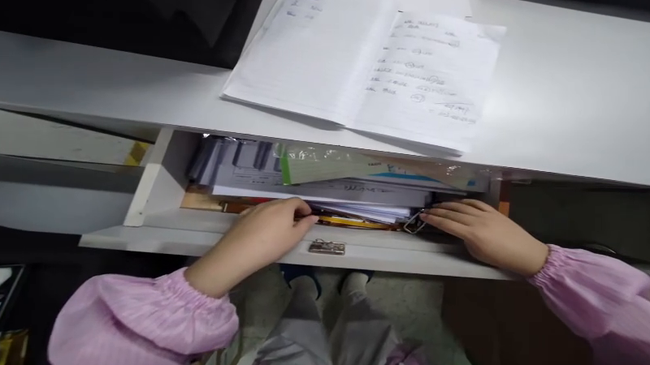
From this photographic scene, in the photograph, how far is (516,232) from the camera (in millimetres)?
285

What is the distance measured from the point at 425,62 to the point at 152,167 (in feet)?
1.187

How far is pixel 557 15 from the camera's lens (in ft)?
0.805

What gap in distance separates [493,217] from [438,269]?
0.339 ft

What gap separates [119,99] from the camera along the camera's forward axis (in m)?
0.277

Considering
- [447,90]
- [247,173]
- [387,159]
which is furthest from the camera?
[247,173]

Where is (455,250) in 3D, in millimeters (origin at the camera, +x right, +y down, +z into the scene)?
(174, 119, 341)

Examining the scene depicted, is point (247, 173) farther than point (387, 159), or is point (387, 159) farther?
point (247, 173)

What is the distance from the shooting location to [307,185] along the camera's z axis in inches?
15.58

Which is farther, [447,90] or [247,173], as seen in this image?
[247,173]

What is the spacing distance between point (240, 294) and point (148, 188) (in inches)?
37.32

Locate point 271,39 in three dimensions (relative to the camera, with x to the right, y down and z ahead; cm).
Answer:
(-5.8, -19.9, 25.8)

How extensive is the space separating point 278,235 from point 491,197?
29.4cm

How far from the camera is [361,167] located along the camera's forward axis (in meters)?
0.359

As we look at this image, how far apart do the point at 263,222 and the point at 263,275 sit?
0.968 meters

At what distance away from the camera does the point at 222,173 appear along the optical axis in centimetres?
39.7

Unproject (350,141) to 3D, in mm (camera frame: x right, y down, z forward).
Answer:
(26, -55, 260)

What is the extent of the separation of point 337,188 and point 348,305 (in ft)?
2.159

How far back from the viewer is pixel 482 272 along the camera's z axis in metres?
0.298

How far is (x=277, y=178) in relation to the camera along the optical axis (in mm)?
396

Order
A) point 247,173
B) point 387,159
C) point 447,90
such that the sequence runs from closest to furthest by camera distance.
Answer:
point 447,90 < point 387,159 < point 247,173

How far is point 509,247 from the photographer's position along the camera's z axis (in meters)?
0.274
